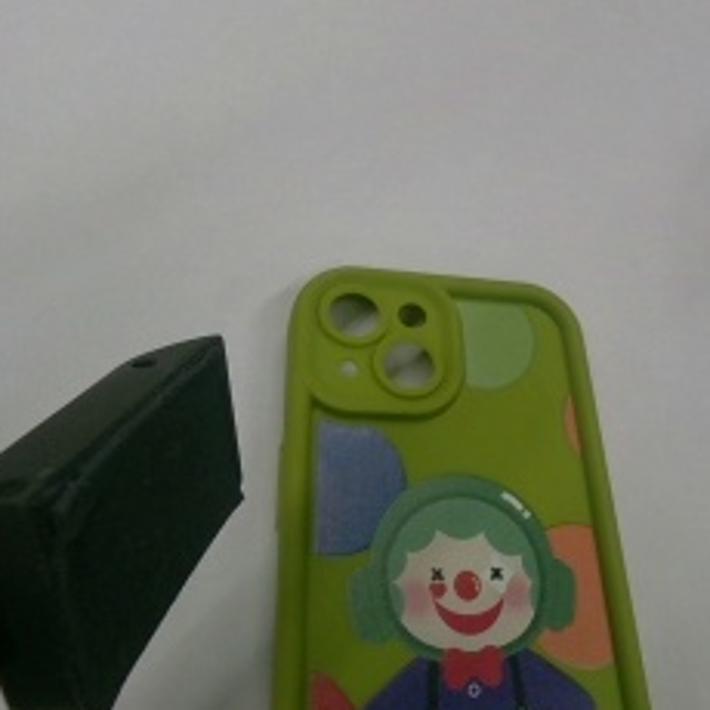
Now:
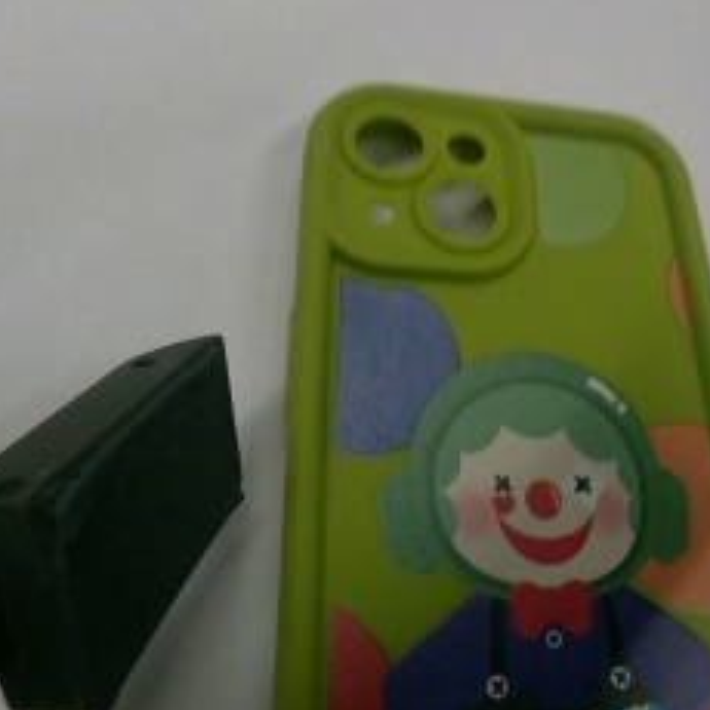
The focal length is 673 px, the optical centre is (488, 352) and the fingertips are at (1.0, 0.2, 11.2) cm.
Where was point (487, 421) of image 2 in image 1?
[425, 527]
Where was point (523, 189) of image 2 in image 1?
[454, 346]
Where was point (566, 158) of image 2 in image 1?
[487, 318]
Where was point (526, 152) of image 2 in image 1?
[457, 315]
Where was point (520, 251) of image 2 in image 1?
[452, 395]
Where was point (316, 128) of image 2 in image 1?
[299, 302]
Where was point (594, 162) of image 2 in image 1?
[508, 320]
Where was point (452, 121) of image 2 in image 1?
[401, 294]
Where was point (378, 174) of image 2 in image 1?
[345, 338]
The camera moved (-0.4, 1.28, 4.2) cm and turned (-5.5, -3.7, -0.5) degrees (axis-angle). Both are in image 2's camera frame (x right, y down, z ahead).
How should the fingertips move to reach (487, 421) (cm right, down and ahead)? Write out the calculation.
In image 1: (425, 527)
Lens distortion: small
Corrected for the turn = (425, 527) rotated by (5.5, 3.7, 0.5) degrees = (468, 459)
Shift in y = 459 - 421 = 38 px
Pixels from centre = 459 - 352 = 107 px
Depth = (focal length * move down - pixels from centre * move ahead) / shift = (673 * 1.28 - 107 * 4.2) / 38 = (861.44 - 449.4) / 38 = 412.04 / 38 = 10.8 cm
Right of the camera = (x - centre x) * depth / focal length = (487 - 488) * 10.8 / 673 = 0.0 cm
Down from the camera = (y - centre y) * depth / focal length = (421 - 352) * 10.8 / 673 = 1.1 cm
From the fingertips = (right, down, depth) - fingertips = (0.0, 1.1, 10.8) - (1.0, 0.2, 11.2) = (-1.0, 0.9, -0.4) cm
Between the fingers? yes
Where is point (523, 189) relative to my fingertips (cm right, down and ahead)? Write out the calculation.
In image 1: (454, 346)
Lens distortion: small
Corrected for the turn = (454, 346) rotated by (5.5, 3.7, 0.5) degrees = (498, 281)
Shift in y = 281 - 189 = 92 px
Pixels from centre = 281 - 352 = -71 px
Depth = (focal length * move down - pixels from centre * move ahead) / shift = (673 * 1.28 - (-71) * 4.2) / 92 = (861.44 - (-298.2)) / 92 = 1159.64 / 92 = 12.6 cm
Right of the camera = (x - centre x) * depth / focal length = (523 - 488) * 12.6 / 673 = 0.7 cm
Down from the camera = (y - centre y) * depth / focal length = (189 - 352) * 12.6 / 673 = -3.1 cm
From the fingertips = (right, down, depth) - fingertips = (0.7, -3.1, 12.6) - (1.0, 0.2, 11.2) = (-0.3, -3.3, 1.4) cm
Between the fingers? no
